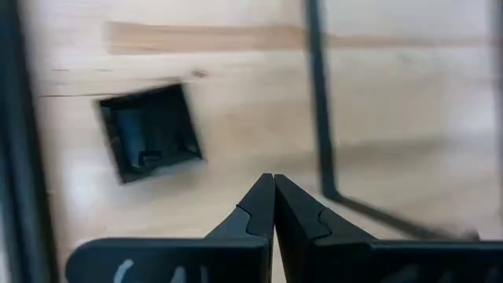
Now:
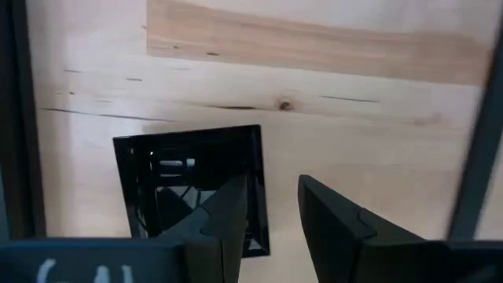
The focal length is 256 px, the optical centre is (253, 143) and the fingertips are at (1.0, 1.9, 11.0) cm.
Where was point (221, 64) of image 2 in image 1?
[155, 55]
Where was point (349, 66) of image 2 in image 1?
[232, 47]
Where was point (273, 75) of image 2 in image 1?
[188, 57]
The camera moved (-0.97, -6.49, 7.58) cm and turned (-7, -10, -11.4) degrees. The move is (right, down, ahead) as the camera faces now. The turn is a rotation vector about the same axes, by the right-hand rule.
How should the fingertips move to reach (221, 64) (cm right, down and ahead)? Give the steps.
Same point in image 1: (155, 55)
Lens distortion: small
With the camera's turn undone = (155, 55) rotated by (7, 10, 11.4) degrees = (222, 10)
Parallax in y = 10 - 64 = -54 px
Pixels from centre = 10 - 143 = -133 px
Depth = (focal length * move down - pixels from centre * move ahead) / parallax = (256 * (-6.49) - (-133) * 7.58) / (-54) = (-1661.44 - (-1008.14)) / (-54) = -653.3 / (-54) = 12.1 cm
Right of the camera = (x - centre x) * depth / focal length = (221 - 253) * 12.1 / 256 = -1.5 cm
Down from the camera = (y - centre y) * depth / focal length = (64 - 143) * 12.1 / 256 = -3.7 cm
Offset = (right, down, depth) - fingertips = (-1.5, -3.7, 12.1) - (1.0, 1.9, 11.0) = (-2.5, -5.6, 1.1) cm
Between the fingers? no
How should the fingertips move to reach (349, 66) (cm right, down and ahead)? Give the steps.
Same point in image 1: (232, 47)
Lens distortion: small
With the camera's turn undone = (232, 47) rotated by (7, 10, 11.4) degrees = (301, 11)
Parallax in y = 11 - 66 = -55 px
Pixels from centre = 11 - 143 = -132 px
Depth = (focal length * move down - pixels from centre * move ahead) / parallax = (256 * (-6.49) - (-132) * 7.58) / (-55) = (-1661.44 - (-1000.56)) / (-55) = -660.88 / (-55) = 12.0 cm
Right of the camera = (x - centre x) * depth / focal length = (349 - 253) * 12.0 / 256 = 4.5 cm
Down from the camera = (y - centre y) * depth / focal length = (66 - 143) * 12.0 / 256 = -3.6 cm
Offset = (right, down, depth) - fingertips = (4.5, -3.6, 12.0) - (1.0, 1.9, 11.0) = (3.5, -5.5, 1.0) cm
Between the fingers? no
